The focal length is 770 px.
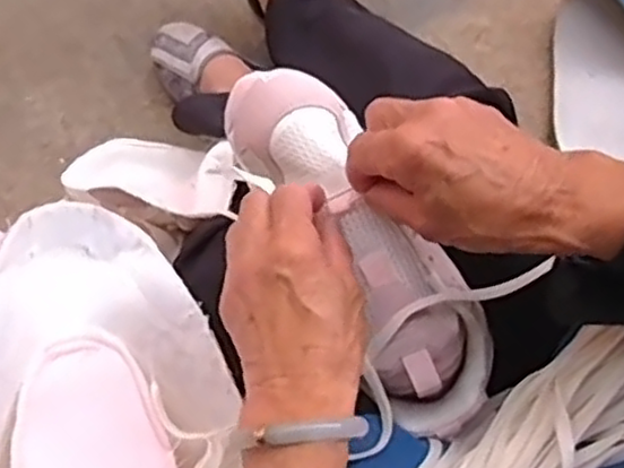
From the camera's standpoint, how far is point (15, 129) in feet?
2.889

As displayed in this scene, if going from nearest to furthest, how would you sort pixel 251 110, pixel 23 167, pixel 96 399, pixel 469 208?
pixel 469 208, pixel 96 399, pixel 251 110, pixel 23 167

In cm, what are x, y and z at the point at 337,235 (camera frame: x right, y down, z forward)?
(1.4, 0.1, 42.2)

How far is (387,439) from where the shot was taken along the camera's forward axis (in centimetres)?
43.0

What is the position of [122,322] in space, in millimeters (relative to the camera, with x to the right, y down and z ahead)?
(-109, 51, 440)

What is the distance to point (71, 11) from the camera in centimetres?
91.6

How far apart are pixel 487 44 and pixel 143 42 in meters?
0.407

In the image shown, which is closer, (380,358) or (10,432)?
(10,432)

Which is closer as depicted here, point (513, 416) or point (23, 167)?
point (513, 416)

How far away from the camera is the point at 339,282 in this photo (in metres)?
0.384

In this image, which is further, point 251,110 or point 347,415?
point 251,110

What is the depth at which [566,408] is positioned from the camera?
1.395ft

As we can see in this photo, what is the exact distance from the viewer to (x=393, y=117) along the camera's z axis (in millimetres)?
395

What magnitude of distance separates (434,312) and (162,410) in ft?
0.534

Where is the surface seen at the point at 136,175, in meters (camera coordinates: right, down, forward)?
(-0.163, -0.054, 0.710)

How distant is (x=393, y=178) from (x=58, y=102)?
62.2 centimetres

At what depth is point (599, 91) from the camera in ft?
2.863

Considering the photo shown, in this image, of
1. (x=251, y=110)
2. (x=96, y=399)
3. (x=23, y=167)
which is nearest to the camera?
(x=96, y=399)

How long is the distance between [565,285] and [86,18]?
28.24 inches

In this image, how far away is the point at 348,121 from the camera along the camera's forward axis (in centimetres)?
48.3

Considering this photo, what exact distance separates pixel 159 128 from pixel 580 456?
592 millimetres

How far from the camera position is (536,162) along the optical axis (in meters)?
0.362

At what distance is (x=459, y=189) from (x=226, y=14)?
2.052ft
